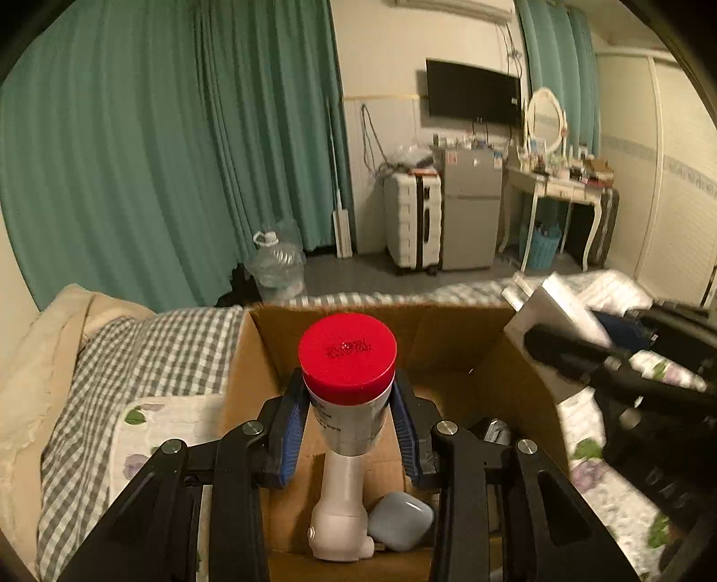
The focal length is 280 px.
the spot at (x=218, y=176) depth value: 164.7 cm.
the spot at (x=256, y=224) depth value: 194.1 cm.
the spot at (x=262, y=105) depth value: 144.4 cm.
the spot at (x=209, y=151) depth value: 148.1 cm.
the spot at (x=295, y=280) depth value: 147.7 cm.
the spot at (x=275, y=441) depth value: 7.2 cm.
